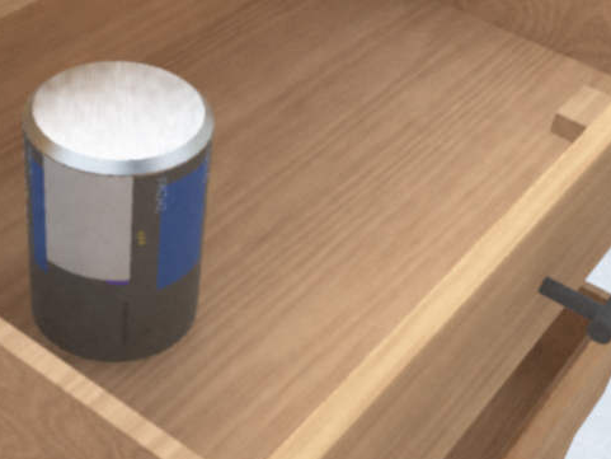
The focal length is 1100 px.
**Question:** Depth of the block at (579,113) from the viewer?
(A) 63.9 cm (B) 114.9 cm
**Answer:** (A) 63.9 cm

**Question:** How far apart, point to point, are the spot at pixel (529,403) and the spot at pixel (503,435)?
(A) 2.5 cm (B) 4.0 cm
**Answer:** (B) 4.0 cm

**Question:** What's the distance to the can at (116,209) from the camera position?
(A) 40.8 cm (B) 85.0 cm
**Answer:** (A) 40.8 cm

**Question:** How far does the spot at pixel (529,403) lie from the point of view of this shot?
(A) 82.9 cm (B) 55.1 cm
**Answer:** (A) 82.9 cm

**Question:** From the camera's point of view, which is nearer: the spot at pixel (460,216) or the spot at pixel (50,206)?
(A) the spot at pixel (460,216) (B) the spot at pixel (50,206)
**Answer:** (B) the spot at pixel (50,206)

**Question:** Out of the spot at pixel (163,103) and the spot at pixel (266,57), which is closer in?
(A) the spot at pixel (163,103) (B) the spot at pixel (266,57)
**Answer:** (A) the spot at pixel (163,103)

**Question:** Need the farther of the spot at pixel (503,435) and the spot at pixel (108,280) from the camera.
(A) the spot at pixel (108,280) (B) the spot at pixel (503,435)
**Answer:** (B) the spot at pixel (503,435)

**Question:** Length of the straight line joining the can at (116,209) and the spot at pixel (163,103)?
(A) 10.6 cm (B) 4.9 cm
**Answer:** (B) 4.9 cm

